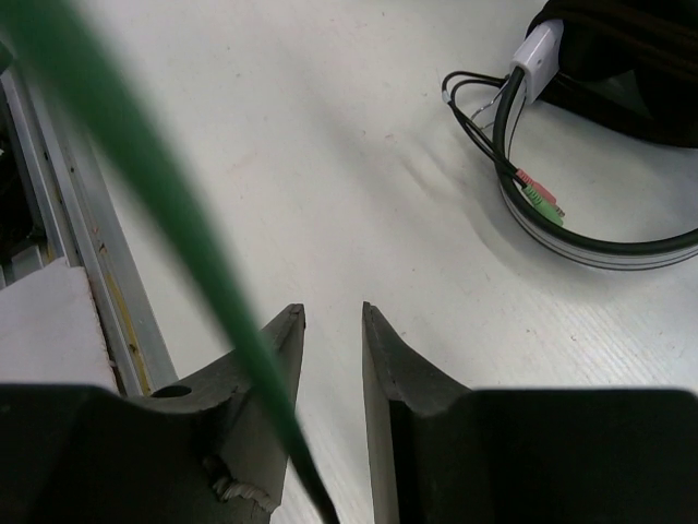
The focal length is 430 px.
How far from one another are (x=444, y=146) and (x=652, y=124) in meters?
0.130

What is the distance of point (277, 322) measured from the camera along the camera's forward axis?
125 mm

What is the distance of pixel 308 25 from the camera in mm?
362

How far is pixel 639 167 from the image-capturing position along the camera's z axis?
0.275 metres

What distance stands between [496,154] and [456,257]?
0.066 m

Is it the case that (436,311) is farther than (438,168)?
No

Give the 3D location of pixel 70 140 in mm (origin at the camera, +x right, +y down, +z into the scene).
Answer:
(-239, -110, 361)

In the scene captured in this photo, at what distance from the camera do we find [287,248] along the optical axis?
0.288 meters

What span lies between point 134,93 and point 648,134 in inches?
15.44

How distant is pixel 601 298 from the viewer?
248 mm

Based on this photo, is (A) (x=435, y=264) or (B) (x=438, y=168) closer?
(A) (x=435, y=264)

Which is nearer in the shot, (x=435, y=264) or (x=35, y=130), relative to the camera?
(x=435, y=264)

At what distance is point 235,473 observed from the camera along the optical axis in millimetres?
64

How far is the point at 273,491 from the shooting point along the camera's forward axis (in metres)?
0.096

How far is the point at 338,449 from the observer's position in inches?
9.38

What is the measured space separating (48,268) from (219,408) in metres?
0.322

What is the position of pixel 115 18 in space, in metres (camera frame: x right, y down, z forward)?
(-0.223, -0.238, 0.401)
